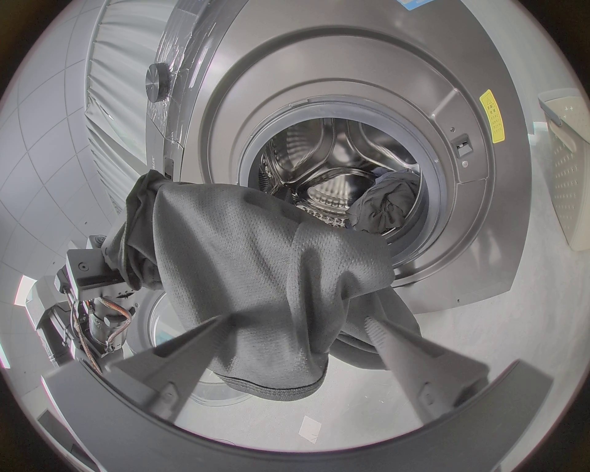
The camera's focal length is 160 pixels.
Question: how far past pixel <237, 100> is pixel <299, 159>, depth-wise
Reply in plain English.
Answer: Looks like 34.0 cm.

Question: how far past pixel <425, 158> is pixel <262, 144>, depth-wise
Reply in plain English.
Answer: Looks like 5.2 cm.

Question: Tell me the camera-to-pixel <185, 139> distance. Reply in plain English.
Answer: Roughly 19.6 cm from the viewpoint.

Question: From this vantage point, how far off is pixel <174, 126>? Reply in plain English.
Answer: Estimated at 17.8 cm.

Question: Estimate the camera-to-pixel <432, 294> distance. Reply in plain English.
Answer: 29.7 cm or so.

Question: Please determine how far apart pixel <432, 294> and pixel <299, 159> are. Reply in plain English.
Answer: My estimate is 53.5 cm.

